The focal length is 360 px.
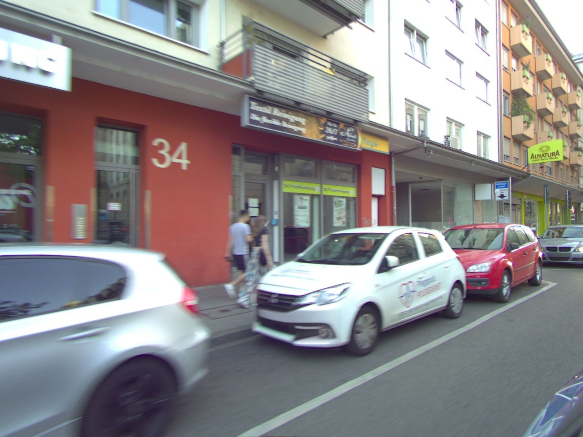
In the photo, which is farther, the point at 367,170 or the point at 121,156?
the point at 367,170

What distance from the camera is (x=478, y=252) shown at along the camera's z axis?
24.9 feet

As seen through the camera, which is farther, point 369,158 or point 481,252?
point 369,158

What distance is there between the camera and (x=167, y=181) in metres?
7.32

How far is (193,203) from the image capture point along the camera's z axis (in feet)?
25.4

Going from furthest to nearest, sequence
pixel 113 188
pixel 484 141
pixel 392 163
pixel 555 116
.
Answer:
1. pixel 555 116
2. pixel 484 141
3. pixel 392 163
4. pixel 113 188

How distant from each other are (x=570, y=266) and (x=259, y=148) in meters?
10.7

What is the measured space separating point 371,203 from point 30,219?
9.48m

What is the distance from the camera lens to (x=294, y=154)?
10.1 m

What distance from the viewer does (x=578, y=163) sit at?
3642cm

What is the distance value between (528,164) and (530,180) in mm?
976

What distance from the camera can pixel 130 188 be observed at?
281 inches

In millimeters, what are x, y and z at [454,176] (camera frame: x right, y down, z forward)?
(7566, -1877, 17188)

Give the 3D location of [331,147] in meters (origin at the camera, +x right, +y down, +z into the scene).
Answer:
(1.17, -2.06, 10.88)

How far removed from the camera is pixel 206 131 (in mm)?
7967

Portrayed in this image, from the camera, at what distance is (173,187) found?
7425mm

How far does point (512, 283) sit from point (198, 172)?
22.0 ft

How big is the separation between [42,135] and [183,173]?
2549mm

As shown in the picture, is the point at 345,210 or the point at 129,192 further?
the point at 345,210

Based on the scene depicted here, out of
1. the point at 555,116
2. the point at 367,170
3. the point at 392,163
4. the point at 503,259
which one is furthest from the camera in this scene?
the point at 555,116

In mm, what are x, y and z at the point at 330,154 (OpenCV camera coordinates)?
(1166, -1839, 10868)

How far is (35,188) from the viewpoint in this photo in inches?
240

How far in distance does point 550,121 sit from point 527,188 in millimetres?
9749
